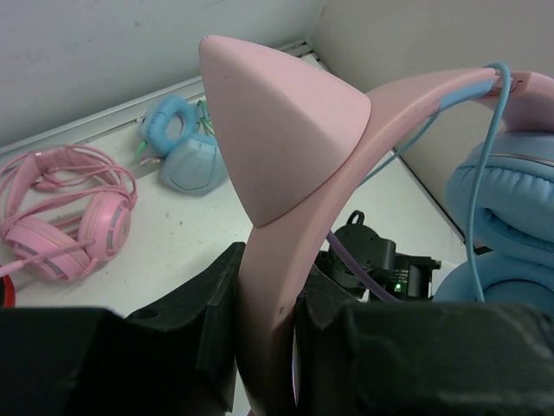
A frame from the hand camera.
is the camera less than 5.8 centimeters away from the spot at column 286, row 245 No
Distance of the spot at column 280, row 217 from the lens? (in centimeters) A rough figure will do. Roughly 9 centimeters
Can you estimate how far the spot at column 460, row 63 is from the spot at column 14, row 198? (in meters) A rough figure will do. Roughly 0.81 meters
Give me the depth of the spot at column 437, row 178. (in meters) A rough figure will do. Roughly 0.85 meters
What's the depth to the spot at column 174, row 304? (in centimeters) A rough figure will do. Roughly 8 centimeters
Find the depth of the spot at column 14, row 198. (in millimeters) Roughly 463 millimeters
